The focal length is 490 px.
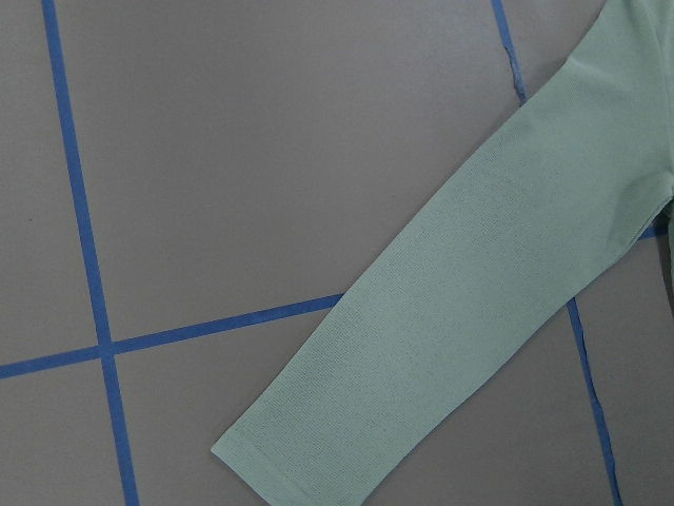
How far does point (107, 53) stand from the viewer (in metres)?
0.412

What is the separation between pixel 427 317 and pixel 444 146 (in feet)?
0.516

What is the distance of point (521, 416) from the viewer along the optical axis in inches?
17.00

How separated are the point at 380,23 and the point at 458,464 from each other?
399mm

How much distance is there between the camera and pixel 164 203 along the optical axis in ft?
1.331

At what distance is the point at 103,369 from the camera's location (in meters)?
0.385

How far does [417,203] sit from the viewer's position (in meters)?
0.440

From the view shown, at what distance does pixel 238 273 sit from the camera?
40.9cm

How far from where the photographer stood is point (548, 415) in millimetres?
435

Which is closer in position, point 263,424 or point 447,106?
point 263,424

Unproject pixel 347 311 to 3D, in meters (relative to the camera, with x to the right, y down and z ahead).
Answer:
(0.008, 0.047, 0.418)

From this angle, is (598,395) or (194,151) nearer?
(194,151)

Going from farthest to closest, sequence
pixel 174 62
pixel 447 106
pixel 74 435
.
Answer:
pixel 447 106, pixel 174 62, pixel 74 435

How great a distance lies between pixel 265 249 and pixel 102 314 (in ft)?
0.455

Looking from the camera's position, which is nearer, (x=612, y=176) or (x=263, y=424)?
(x=263, y=424)

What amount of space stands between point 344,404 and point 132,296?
19.5cm

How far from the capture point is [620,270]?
1.511 feet

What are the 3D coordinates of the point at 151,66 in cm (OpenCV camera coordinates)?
(-15.8, -16.0, 41.6)

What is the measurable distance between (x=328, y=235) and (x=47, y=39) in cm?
28.4

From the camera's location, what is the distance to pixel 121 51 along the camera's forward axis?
0.413 m

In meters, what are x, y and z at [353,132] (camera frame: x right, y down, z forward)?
(0.014, -0.110, 0.437)

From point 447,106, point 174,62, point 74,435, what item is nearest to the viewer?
point 74,435

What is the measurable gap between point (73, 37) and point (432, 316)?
386mm
